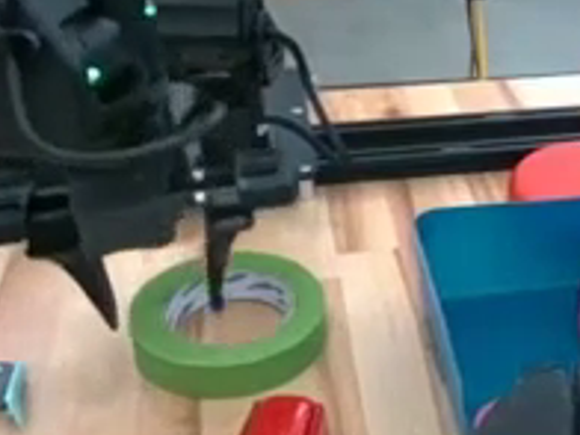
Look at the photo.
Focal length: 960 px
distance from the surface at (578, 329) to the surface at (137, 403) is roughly 10.9 in
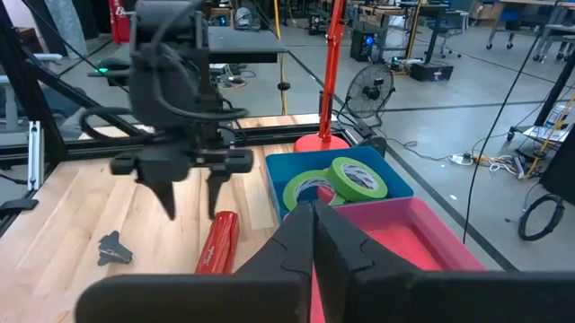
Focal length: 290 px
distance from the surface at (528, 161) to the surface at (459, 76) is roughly 101.8 in
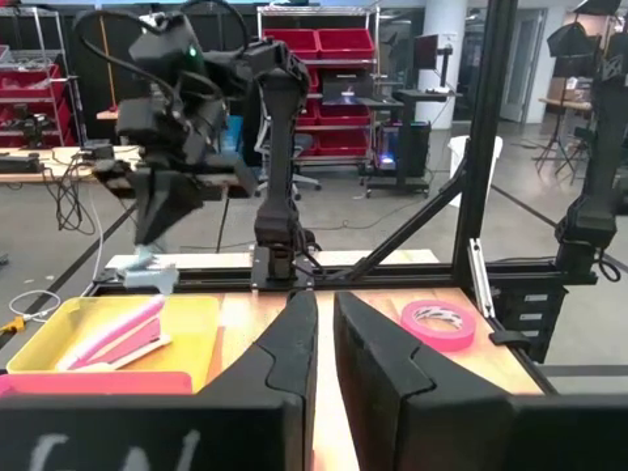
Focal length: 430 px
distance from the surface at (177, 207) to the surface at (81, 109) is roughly 173.3 in
